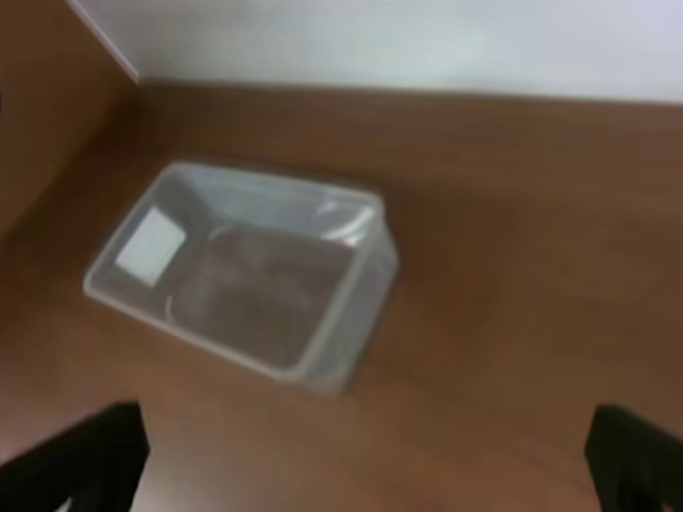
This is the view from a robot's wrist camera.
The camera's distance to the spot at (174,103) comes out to 88.5 centimetres.
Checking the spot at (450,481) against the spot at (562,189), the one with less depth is the spot at (450,481).
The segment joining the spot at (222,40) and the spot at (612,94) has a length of 58.8 centimetres.
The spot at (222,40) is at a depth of 76.1 centimetres.
